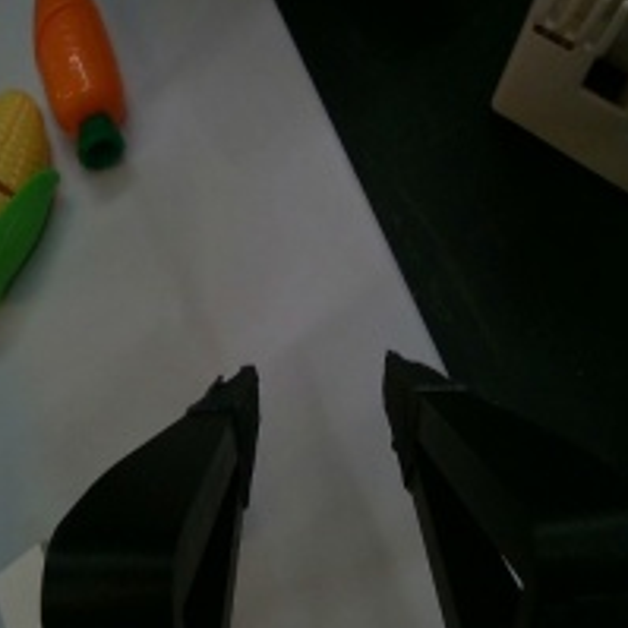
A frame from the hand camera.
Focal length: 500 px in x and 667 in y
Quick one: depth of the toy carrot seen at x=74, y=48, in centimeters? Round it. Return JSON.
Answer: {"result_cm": 19}
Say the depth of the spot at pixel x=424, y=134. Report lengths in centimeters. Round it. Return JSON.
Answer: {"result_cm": 20}
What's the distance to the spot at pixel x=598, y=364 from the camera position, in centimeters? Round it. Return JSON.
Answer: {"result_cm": 18}
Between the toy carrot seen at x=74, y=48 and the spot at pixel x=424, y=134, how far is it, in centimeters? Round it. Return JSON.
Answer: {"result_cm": 14}
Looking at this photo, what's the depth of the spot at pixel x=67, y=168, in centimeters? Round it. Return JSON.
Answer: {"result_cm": 21}
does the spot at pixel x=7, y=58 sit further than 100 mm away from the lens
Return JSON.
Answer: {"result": true}
